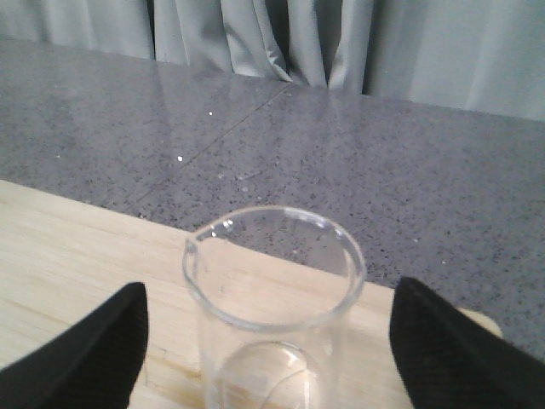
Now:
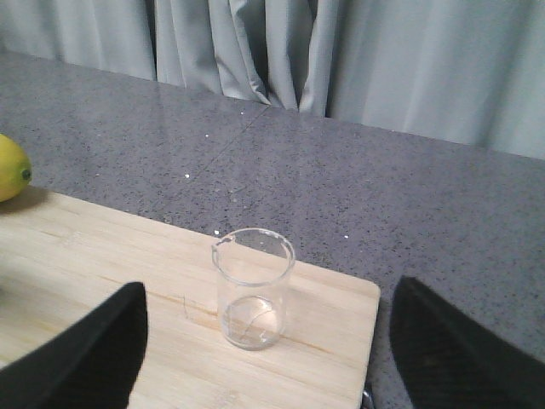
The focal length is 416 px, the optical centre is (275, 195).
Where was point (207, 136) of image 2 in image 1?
[211, 114]
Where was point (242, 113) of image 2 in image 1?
[257, 91]
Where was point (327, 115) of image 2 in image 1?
[364, 92]
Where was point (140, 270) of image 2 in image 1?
[80, 291]
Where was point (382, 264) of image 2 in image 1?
[482, 283]
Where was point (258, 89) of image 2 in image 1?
[277, 62]
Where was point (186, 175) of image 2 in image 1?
[179, 158]
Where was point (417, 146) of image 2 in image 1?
[490, 125]
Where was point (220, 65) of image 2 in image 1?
[229, 35]
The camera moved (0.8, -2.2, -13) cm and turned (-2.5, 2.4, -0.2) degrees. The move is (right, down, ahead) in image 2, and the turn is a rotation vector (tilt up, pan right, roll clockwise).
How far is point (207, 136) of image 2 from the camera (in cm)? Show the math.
In image 1: (211, 114)
Lens distortion: small
Without the rotation = (211, 114) rotated by (2.5, -2.4, 0.2) degrees = (193, 94)
Parallax in y = 94 - 136 = -42 px
Pixels from centre = 94 - 195 = -101 px
Depth = (focal length · move down - pixels from centre · move ahead) / parallax = (416 · (-2.2) - (-101) · (-13)) / (-42) = (-915.2 - 1313) / (-42) = -2228.2 / (-42) = 53.1 cm
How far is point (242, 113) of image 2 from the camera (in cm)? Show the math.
In image 1: (257, 91)
Lens distortion: small
Without the rotation = (257, 91) rotated by (2.5, -2.4, 0.2) degrees = (240, 71)
Parallax in y = 71 - 113 = -42 px
Pixels from centre = 71 - 195 = -124 px
Depth = (focal length · move down - pixels from centre · move ahead) / parallax = (416 · (-2.2) - (-124) · (-13)) / (-42) = (-915.2 - 1612) / (-42) = -2527.2 / (-42) = 60.2 cm
